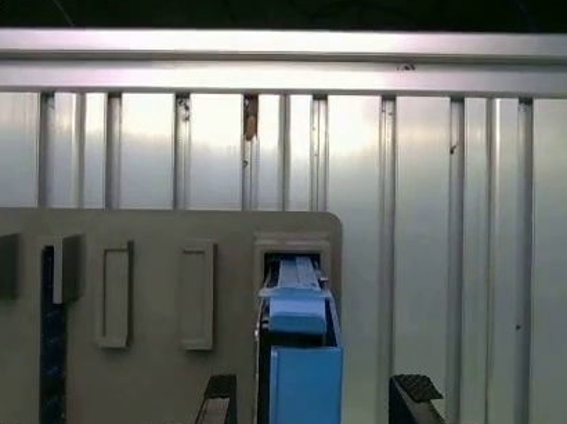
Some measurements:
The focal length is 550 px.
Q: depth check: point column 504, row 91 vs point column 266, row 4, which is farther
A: point column 266, row 4
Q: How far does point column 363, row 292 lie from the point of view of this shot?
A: approximately 32.1 cm
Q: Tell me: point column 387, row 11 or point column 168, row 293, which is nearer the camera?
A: point column 168, row 293
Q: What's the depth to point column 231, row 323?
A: approximately 31.1 cm
